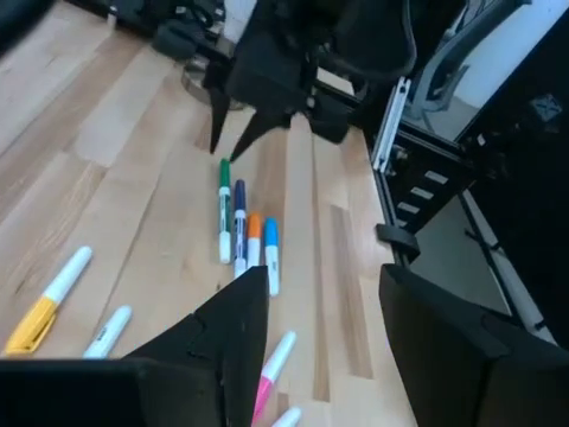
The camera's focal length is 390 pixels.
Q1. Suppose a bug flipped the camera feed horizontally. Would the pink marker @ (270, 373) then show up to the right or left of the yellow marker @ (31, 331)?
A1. left

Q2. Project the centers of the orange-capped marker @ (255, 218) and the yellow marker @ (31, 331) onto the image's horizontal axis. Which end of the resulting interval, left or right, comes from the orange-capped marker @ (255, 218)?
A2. right

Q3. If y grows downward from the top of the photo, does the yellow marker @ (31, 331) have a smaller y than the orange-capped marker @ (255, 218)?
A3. no

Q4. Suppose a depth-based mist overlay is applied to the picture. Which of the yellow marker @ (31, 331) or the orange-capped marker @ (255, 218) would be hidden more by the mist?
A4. the orange-capped marker

